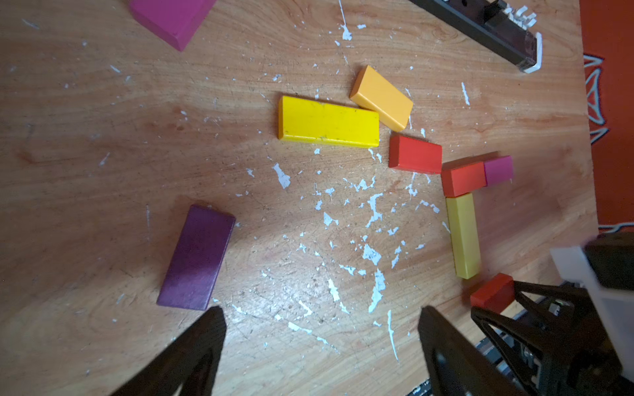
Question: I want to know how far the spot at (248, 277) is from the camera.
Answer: Depth: 16.7 cm.

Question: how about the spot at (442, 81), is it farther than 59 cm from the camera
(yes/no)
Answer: no

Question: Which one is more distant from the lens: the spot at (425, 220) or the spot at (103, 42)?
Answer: The farther one is the spot at (425, 220).

